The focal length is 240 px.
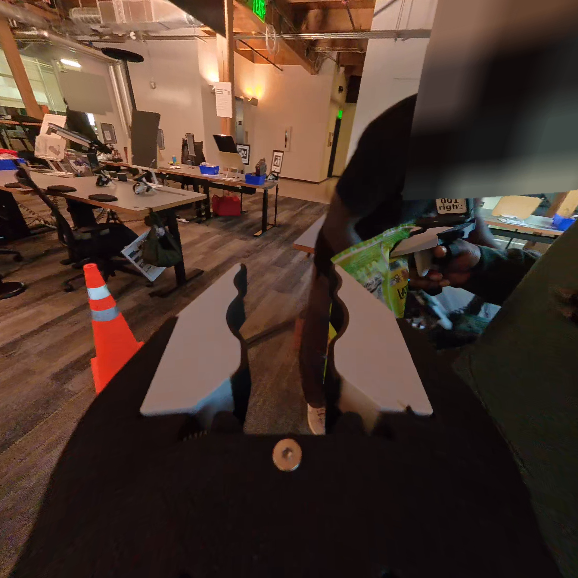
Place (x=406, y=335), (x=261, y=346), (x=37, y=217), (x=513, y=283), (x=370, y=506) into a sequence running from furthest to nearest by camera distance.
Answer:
1. (x=37, y=217)
2. (x=261, y=346)
3. (x=513, y=283)
4. (x=406, y=335)
5. (x=370, y=506)

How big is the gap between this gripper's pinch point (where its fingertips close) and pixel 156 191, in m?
2.473

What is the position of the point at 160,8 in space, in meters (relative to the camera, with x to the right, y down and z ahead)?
(-1.992, -4.326, 3.745)

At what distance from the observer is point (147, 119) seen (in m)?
2.095

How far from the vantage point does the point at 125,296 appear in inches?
83.87

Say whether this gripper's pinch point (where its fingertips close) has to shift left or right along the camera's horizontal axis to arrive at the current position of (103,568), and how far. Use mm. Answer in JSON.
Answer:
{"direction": "left", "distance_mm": 28}

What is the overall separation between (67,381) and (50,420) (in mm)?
240

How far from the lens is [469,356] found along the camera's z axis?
0.298 metres

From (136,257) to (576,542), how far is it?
216.9cm

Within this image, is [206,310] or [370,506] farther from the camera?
[206,310]

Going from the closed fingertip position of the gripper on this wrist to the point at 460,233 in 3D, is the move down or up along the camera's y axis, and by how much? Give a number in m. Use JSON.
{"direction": "up", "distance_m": 0.059}

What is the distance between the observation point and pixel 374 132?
1.975 feet

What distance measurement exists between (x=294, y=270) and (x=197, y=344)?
2776mm

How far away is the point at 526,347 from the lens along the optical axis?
0.225m

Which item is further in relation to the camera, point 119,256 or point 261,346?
point 119,256

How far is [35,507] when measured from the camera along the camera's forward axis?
0.945 m

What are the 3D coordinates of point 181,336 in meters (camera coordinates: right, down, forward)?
(-0.037, 0.016, 0.084)

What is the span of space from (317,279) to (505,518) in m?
0.945

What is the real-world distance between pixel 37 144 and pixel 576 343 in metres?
3.980

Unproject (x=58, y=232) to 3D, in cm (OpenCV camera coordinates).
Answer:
(-192.0, -47.3, 202.3)

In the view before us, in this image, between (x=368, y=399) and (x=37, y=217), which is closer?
(x=368, y=399)

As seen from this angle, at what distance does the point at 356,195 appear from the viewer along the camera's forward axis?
66.2cm

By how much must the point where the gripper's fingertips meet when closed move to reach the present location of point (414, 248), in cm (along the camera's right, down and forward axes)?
(15.6, -3.6, 15.0)

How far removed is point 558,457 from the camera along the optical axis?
0.552ft

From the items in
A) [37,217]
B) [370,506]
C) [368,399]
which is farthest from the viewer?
[37,217]

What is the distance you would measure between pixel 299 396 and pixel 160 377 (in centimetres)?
153.1

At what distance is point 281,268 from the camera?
2882 millimetres
